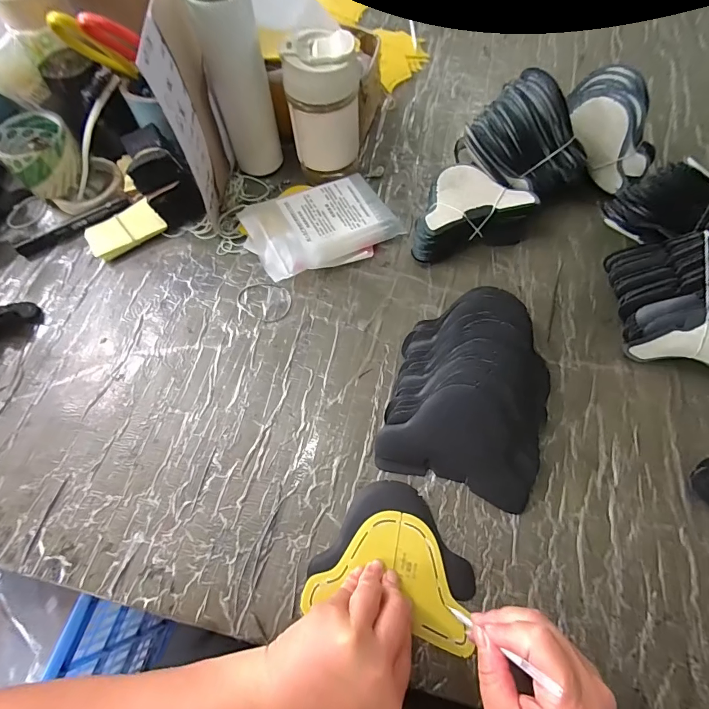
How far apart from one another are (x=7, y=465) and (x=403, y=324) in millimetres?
423

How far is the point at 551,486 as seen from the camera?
1.164ft

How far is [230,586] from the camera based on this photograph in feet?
1.08

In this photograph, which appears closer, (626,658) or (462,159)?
(626,658)

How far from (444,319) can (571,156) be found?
0.833 feet

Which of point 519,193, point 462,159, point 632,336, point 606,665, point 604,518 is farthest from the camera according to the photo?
point 462,159

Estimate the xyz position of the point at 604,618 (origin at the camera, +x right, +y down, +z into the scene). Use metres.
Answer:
(0.198, 0.209, 0.308)

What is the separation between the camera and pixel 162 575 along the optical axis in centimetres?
33.3

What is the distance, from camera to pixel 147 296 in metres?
0.46

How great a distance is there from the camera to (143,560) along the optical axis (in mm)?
338

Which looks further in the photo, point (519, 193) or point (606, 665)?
point (519, 193)

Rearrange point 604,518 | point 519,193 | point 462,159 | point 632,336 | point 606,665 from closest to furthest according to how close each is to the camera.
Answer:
point 606,665 < point 604,518 < point 632,336 < point 519,193 < point 462,159

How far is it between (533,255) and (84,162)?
1.899 feet

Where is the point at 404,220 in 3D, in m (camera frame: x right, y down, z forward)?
(0.064, -0.172, 0.497)

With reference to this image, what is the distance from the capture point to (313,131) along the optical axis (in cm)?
45.7

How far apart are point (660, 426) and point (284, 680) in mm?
386

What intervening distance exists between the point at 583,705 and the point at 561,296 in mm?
363

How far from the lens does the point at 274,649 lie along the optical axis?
0.843 ft

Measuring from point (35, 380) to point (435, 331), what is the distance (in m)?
0.43

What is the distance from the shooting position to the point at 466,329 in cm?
37.7

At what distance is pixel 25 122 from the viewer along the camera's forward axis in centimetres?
50.1

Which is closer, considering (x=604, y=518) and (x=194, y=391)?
(x=604, y=518)

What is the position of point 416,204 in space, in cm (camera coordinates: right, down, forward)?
(8.1, -19.7, 51.0)
